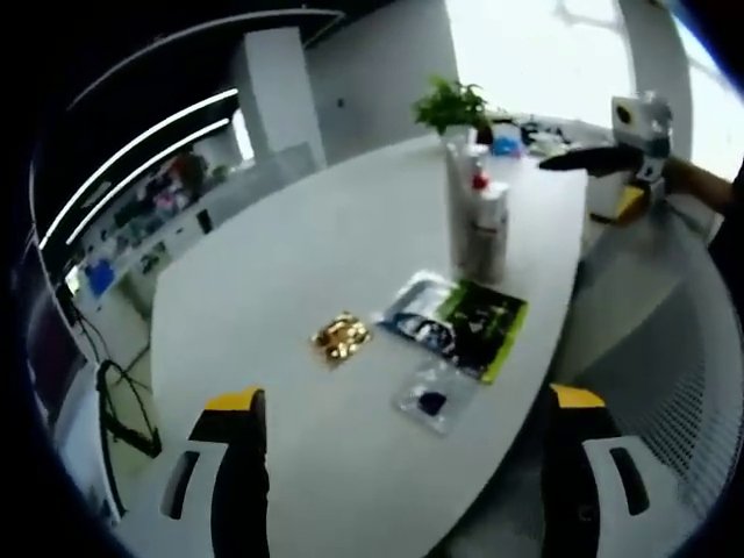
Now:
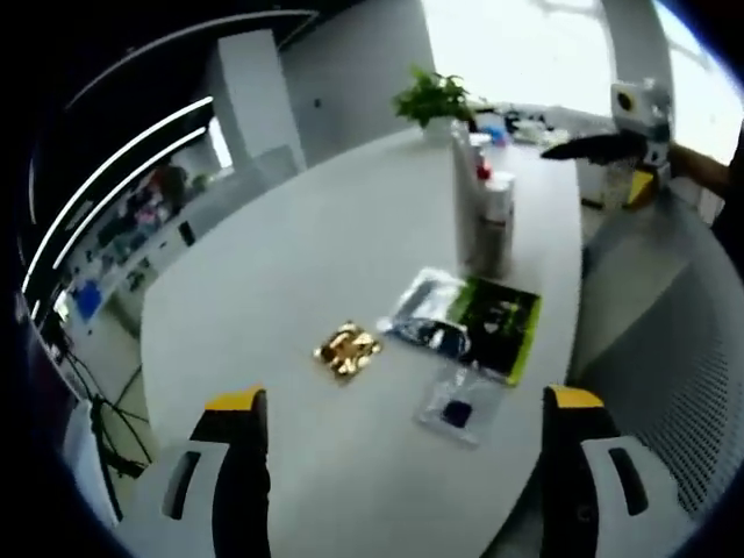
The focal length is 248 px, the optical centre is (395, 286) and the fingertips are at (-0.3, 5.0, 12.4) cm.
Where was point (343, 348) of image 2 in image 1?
[337, 335]
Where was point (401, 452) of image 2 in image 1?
[377, 434]
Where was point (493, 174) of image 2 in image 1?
[490, 184]
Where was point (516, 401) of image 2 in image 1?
[490, 397]
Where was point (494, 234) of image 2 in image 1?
[486, 240]
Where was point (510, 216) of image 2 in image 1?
[503, 224]
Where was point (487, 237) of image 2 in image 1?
[479, 243]
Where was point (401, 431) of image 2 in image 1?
[381, 417]
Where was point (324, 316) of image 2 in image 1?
[324, 307]
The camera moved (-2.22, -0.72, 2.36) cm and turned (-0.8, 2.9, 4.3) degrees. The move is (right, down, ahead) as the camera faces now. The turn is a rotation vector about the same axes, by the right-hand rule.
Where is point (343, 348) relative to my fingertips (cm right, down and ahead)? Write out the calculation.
Same point in image 1: (337, 335)
Lens distortion: small
With the camera's turn undone = (337, 335) rotated by (0.8, -2.9, -4.3) degrees = (328, 337)
Shift in x = 328 - 343 = -15 px
Pixels from centre = 328 - 395 = -67 px
Depth = (focal length * move right - pixels from centre * move ahead) / shift = (248 * (-2.22) - (-67) * 2.36) / (-15) = (-550.56 - (-158.12)) / (-15) = -392.44 / (-15) = 26.2 cm
Right of the camera ≈ -5.7 cm
Down from the camera ≈ 6.9 cm
From the fingertips = (right, down, depth) - fingertips = (-5.7, 6.9, 26.2) - (-0.3, 5.0, 12.4) = (-5.4, 1.9, 13.8) cm
Between the fingers? no
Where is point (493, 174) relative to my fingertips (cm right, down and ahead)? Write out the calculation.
Same point in image 1: (490, 184)
Lens distortion: too large to triangulate
Estimated depth ≈ 25.5 cm
Right of the camera ≈ 11.6 cm
Down from the camera ≈ -13.1 cm
From the fingertips = (right, down, depth) - fingertips = (11.6, -13.1, 25.5) - (-0.3, 5.0, 12.4) = (11.9, -18.1, 13.1) cm
Between the fingers? no
